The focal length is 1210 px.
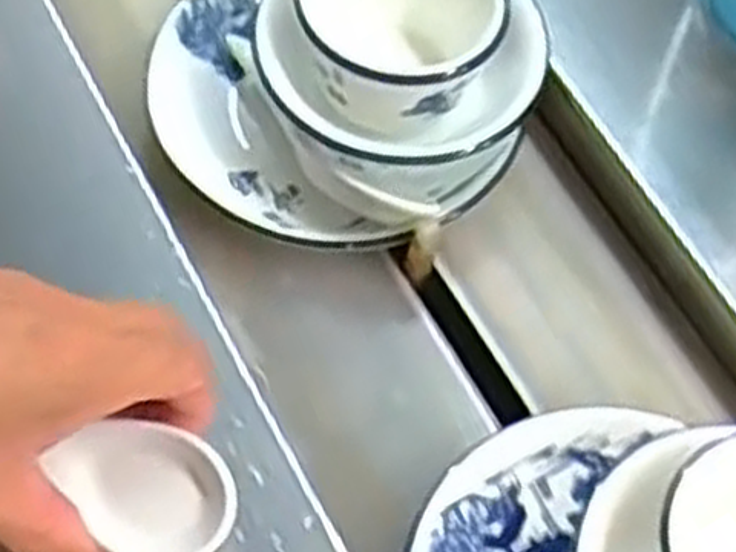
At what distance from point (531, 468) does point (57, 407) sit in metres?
0.172

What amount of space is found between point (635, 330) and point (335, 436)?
0.443 ft

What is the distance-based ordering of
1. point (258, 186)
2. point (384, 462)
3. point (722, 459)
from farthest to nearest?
point (258, 186) → point (384, 462) → point (722, 459)

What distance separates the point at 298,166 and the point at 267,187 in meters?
0.015

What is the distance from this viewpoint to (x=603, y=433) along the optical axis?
43.3cm

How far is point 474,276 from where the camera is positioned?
1.626 feet

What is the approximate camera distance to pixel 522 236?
0.494m

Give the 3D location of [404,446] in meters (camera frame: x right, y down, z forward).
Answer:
(0.013, 0.063, 0.442)

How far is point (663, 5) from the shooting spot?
548mm

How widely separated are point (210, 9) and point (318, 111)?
0.087 meters

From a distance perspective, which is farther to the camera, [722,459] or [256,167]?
[256,167]

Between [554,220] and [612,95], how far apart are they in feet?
0.326

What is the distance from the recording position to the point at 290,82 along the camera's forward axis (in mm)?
459

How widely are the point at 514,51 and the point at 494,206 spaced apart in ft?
0.208

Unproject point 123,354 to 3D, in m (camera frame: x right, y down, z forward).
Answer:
(-0.071, 0.023, 0.350)

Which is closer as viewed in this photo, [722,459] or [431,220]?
[722,459]

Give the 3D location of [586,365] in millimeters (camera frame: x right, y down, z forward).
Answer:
(90, 37, 497)

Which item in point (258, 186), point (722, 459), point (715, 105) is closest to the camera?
point (722, 459)

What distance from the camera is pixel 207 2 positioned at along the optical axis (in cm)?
52.1

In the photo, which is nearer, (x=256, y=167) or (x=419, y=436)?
(x=419, y=436)

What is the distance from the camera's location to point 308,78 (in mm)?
471

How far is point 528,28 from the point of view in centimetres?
47.2

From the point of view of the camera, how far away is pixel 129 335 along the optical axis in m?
0.359
